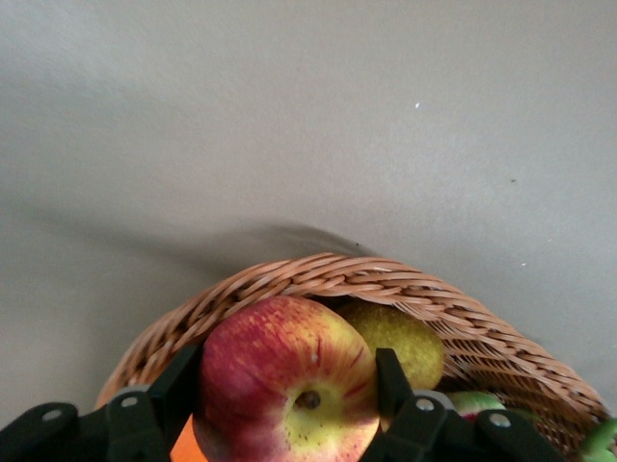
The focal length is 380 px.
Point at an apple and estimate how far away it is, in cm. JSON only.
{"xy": [287, 372], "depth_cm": 12.0}
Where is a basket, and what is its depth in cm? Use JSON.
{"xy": [492, 358], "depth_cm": 22.2}
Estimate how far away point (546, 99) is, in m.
0.233
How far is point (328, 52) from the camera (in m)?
0.213
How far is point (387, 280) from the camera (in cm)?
18.6
